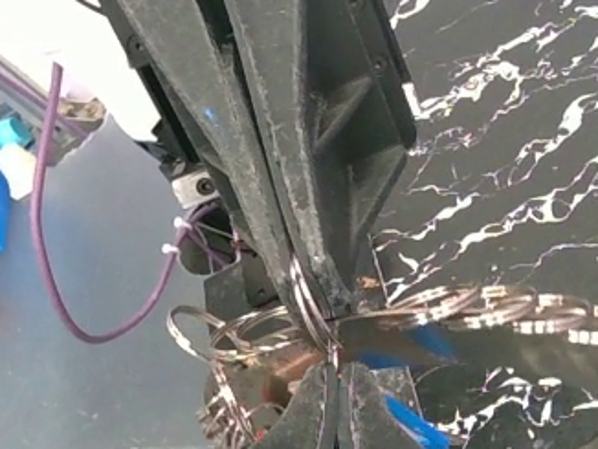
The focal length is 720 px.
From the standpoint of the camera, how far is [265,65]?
0.161m

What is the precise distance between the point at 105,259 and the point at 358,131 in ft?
1.902

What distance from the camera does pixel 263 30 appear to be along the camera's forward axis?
0.539ft

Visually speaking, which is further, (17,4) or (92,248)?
(92,248)

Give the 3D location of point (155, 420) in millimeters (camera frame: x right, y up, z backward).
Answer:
(-118, -161, -588)

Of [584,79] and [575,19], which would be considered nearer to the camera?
[584,79]

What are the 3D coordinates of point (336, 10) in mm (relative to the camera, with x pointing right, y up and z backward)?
(10, 56, -193)

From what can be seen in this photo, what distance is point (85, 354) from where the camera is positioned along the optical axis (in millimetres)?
679

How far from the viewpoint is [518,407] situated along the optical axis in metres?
0.430

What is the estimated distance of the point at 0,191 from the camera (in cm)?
88.6

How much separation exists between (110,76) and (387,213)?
0.227 meters

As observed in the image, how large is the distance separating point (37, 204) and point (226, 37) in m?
0.377

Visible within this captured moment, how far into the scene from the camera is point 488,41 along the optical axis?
605 millimetres

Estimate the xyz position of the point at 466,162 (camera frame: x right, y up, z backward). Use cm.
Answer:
(12.9, 4.7, -55.1)

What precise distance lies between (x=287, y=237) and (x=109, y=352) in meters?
0.553

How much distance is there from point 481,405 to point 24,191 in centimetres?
64.4

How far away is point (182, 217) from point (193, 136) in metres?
0.516

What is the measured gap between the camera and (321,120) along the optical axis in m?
0.180

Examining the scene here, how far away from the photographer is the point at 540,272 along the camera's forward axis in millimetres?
470

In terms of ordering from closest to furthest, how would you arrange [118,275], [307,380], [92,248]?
1. [307,380]
2. [118,275]
3. [92,248]

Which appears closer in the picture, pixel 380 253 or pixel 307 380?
pixel 307 380

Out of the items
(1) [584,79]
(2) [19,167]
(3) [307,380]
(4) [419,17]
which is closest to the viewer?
(3) [307,380]

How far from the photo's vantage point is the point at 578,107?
522 mm
